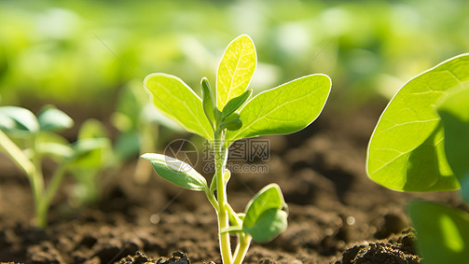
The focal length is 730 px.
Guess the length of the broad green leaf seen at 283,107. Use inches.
2.1
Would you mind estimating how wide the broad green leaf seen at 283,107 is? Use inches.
0.9
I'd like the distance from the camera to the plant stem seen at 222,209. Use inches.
13.7
